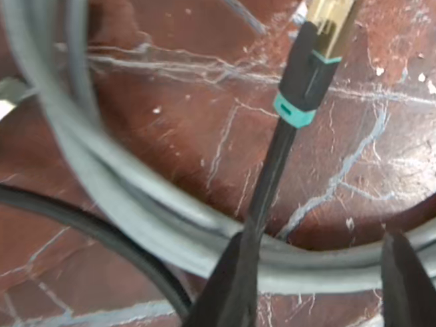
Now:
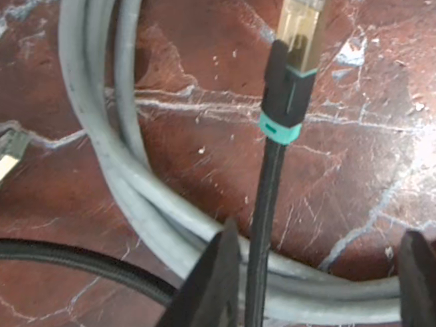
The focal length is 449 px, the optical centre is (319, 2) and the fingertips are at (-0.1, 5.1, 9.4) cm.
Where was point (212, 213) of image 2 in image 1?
[168, 175]
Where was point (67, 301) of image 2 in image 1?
[26, 258]
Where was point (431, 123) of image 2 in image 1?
[392, 89]
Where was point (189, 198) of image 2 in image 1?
[145, 159]
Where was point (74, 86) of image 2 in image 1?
[21, 41]
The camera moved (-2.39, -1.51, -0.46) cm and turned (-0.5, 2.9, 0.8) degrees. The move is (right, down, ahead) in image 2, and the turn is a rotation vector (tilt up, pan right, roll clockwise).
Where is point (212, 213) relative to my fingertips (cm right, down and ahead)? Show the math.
In image 1: (168, 175)
Lens distortion: small
Without the rotation = (168, 175) rotated by (0.5, -2.9, -0.8) degrees = (145, 176)
Parallax in x = 145 − 212 = -67 px
Pixels from centre = 145 − 319 = -174 px
Depth = (focal length × move right − pixels from centre × move ahead) / parallax = (449 × (-2.39) − (-174) × (-0.46)) / (-67) = (-1073.11 − 80.04) / (-67) = -1153.15 / (-67) = 17.2 cm
Right of the camera ≈ -4.1 cm
Down from the camera ≈ 7.6 cm
From the fingertips = (right, down, depth) − fingertips = (-4.1, 7.6, 17.2) − (-0.1, 5.1, 9.4) = (-4.0, 2.5, 7.8) cm
Would closing now pinch that exact spot? no
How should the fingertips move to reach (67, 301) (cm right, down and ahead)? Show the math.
In image 1: (26, 258)
Lens distortion: small
Without the rotation = (26, 258) rotated by (0.5, -2.9, -0.8) degrees = (-2, 266)
Parallax in x = -2 − 67 = -69 px
Pixels from centre = -2 − 319 = -321 px
Depth = (focal length × move right − pixels from centre × move ahead) / parallax = (449 × (-2.39) − (-321) × (-0.46)) / (-69) = (-1073.11 − 147.66) / (-69) = -1220.77 / (-69) = 17.7 cm
Right of the camera ≈ -10.0 cm
Down from the camera ≈ 11.1 cm
From the fingertips = (right, down, depth) − fingertips = (-10.0, 11.1, 17.7) − (-0.1, 5.1, 9.4) = (-9.9, 6.0, 8.3) cm
Would closing now pinch that exact spot? no
